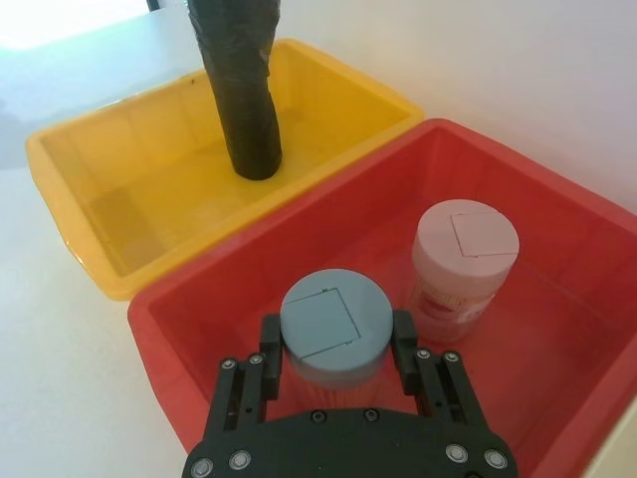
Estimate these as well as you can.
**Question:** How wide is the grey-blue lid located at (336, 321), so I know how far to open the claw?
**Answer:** 4.5cm

